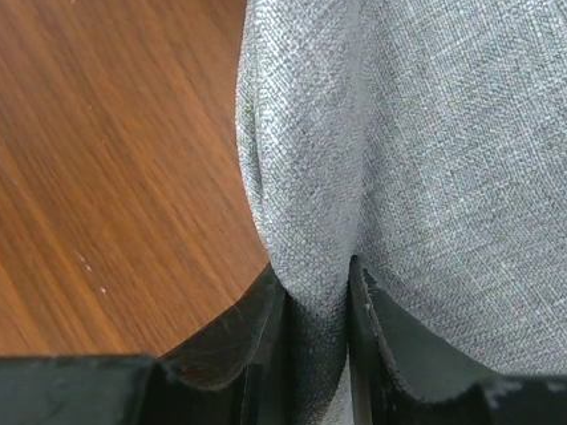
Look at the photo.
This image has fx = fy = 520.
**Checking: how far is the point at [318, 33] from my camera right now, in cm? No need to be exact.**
~11 cm

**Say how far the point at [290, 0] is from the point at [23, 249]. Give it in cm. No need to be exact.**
~16 cm

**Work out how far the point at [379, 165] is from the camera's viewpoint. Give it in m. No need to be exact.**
~0.14 m

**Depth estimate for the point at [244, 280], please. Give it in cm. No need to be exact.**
~17 cm

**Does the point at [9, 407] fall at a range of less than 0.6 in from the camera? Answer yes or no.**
no

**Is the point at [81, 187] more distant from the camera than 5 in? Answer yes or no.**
yes

